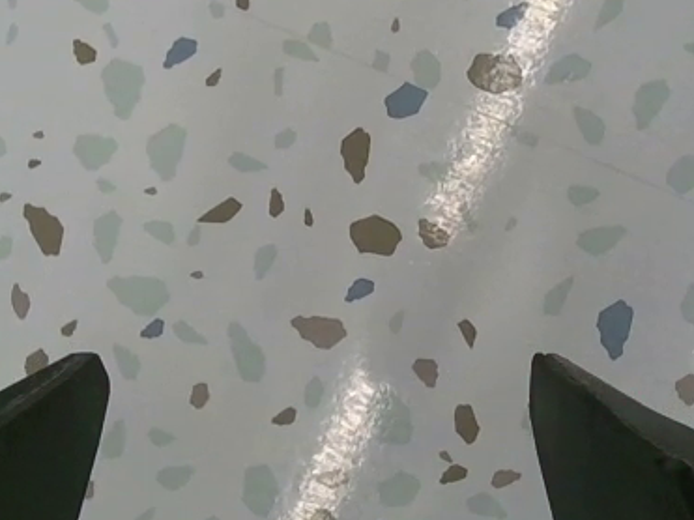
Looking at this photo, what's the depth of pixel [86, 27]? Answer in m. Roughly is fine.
0.29 m.
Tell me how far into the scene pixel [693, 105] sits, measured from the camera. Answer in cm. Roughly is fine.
24 cm.
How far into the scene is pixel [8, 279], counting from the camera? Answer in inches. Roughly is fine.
12 in.
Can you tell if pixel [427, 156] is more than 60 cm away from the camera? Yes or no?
No.
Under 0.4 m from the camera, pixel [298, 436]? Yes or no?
Yes.
